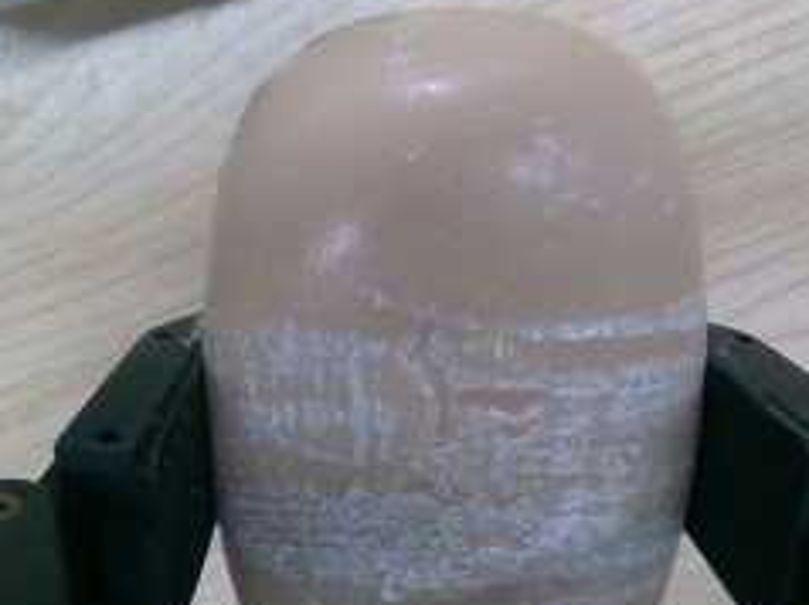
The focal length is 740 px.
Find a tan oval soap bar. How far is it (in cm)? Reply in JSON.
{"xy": [460, 327], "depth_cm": 6.6}
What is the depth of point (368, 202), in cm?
6.3
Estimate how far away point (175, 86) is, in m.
0.15
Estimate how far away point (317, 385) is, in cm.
6.7
